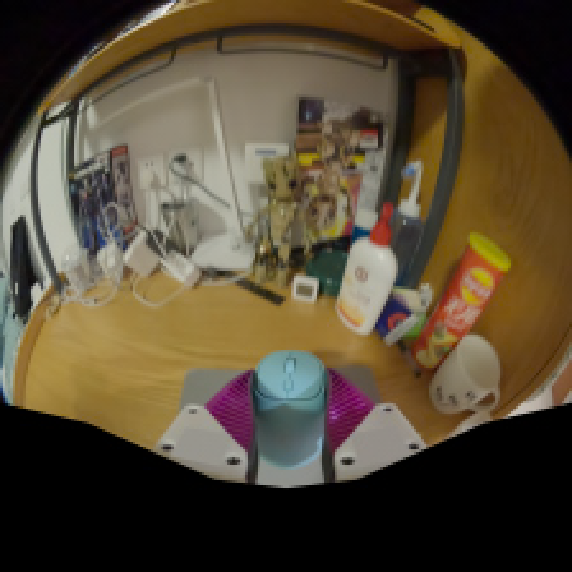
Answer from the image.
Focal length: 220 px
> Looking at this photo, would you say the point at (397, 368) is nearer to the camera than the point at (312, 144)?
yep
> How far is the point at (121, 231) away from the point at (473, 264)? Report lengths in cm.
Straight-line distance, the point at (121, 231) to the point at (473, 264): 69 cm.
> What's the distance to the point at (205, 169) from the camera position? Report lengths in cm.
Looking through the camera, the point at (205, 169) is about 44 cm away.
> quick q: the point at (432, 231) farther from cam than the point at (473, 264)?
yep
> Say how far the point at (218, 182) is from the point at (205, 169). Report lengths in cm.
From the point at (218, 182) to the point at (205, 169) it is 4 cm.
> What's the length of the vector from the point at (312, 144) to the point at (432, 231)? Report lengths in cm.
In the real scene, the point at (312, 144) and the point at (432, 231) are separated by 28 cm, point to point.
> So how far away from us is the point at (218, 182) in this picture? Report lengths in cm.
The range from the camera to the point at (218, 182) is 46 cm.
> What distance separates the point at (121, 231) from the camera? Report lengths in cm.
Measured from the camera, the point at (121, 231) is 44 cm away.
